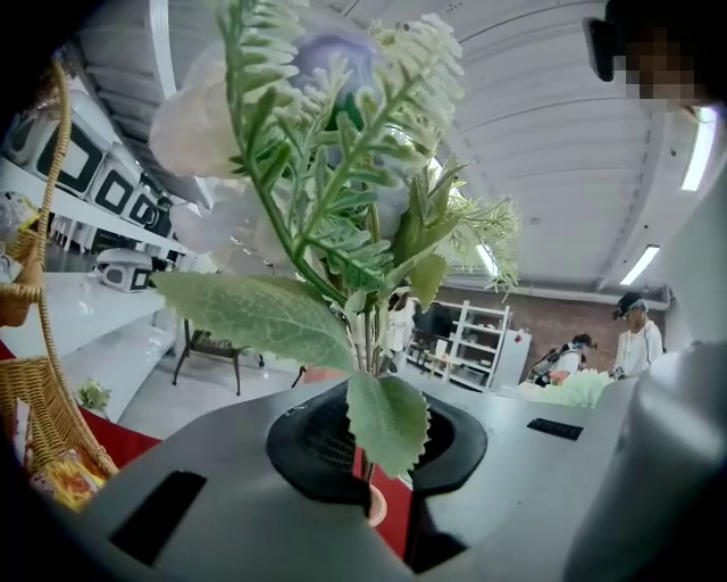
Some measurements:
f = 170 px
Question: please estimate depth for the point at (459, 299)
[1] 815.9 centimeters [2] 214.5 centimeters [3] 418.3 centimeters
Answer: 3

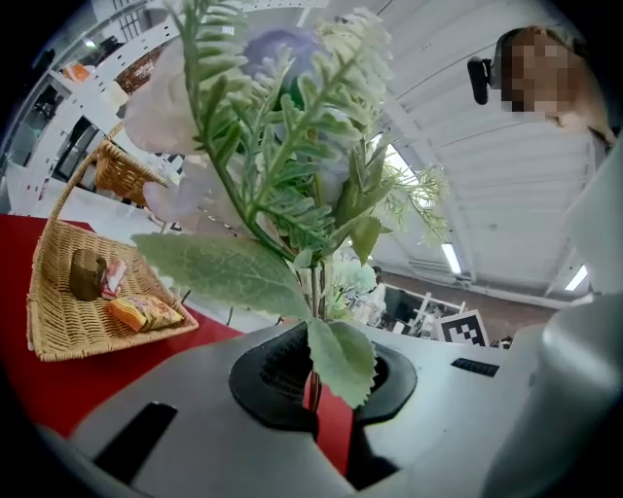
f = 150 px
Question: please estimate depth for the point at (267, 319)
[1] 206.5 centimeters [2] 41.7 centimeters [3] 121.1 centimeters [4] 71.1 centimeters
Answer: 1

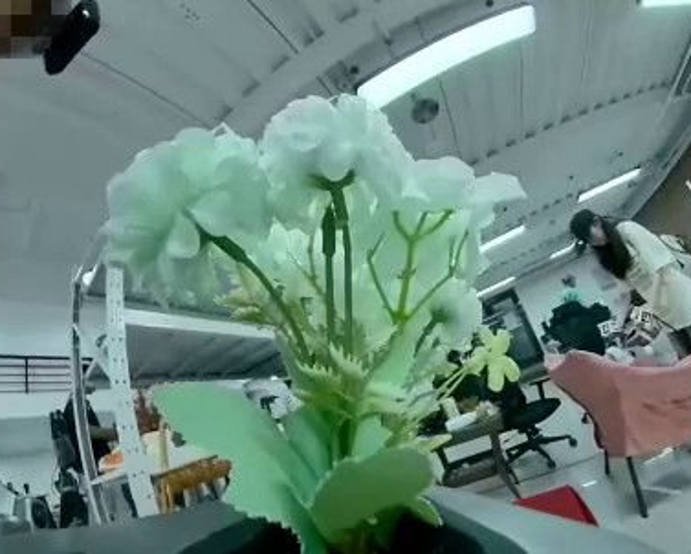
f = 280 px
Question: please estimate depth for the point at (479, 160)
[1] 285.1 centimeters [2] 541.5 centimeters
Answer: 1

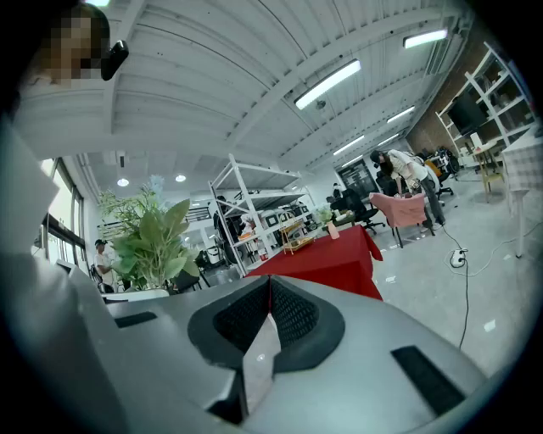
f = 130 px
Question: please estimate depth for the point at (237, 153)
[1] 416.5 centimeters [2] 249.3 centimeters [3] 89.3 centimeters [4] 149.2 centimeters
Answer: 2

